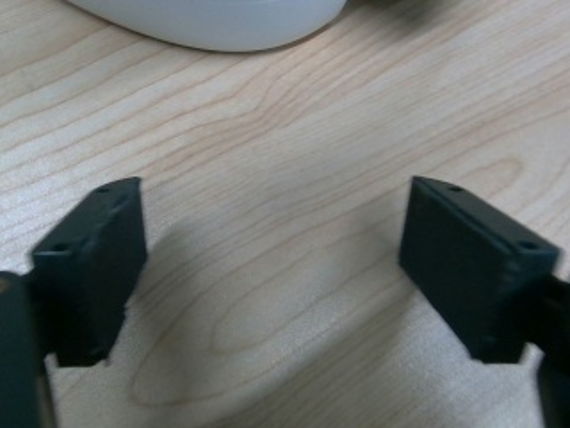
**Checking: how far is the point at x=218, y=24 from my camera right now? (Unit: m) Answer in JSON.**
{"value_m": 0.122}

**Please tell me the depth of pixel x=415, y=116 as seen from the camera. (Unit: m) Answer in JSON.**
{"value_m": 0.130}

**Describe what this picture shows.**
Two dark gripper jaws are held open over a light wooden surface, with part of a smooth, rounded white object at the top edge.

**Figure out the depth difference between pixel x=31, y=41 and the closer pixel x=111, y=325
(Unit: m) Answer in JSON.**
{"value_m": 0.057}

**Which of pixel x=173, y=198 and pixel x=396, y=91 is at the greater distance from the camera? Answer in JSON.**
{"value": "pixel x=396, y=91"}

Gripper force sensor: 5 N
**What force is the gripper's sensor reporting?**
The gripper's sensor is reporting 5 N.

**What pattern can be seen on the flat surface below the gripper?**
Wavy wood grain

